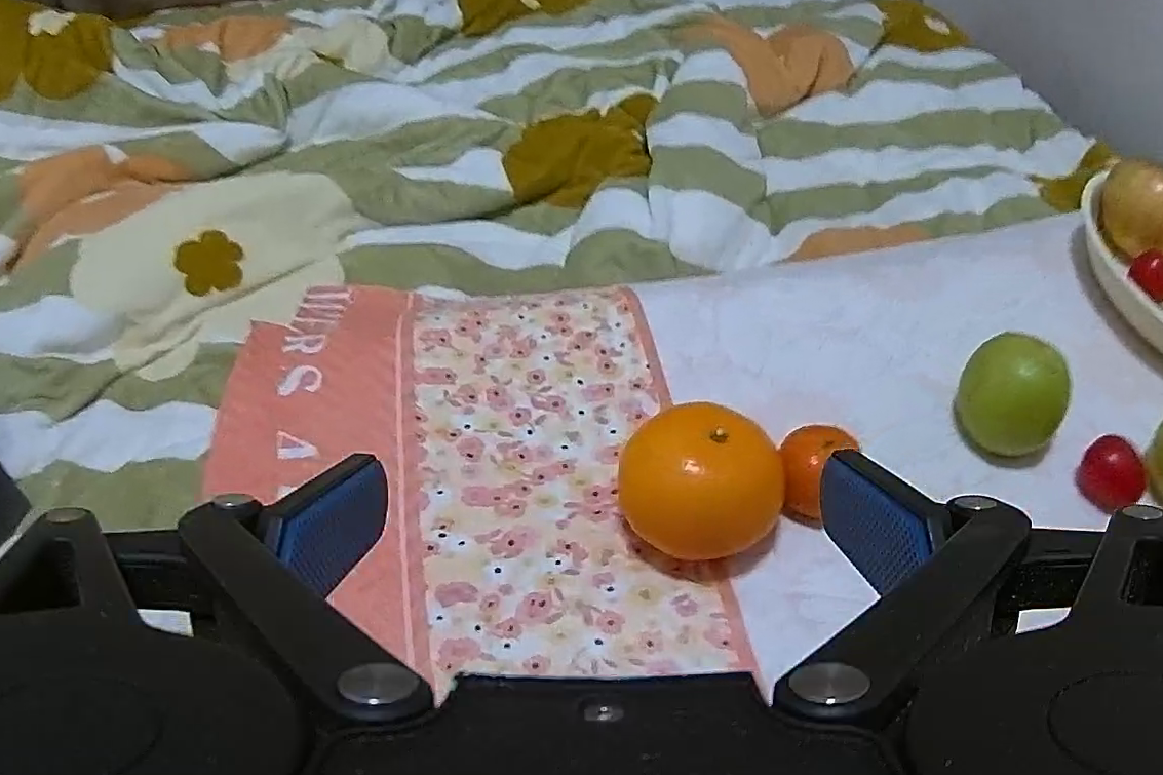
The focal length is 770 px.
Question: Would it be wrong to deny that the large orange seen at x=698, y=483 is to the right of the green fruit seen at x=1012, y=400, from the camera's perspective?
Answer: No.

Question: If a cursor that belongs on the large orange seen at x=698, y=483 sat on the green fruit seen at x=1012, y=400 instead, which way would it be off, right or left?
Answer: Right.

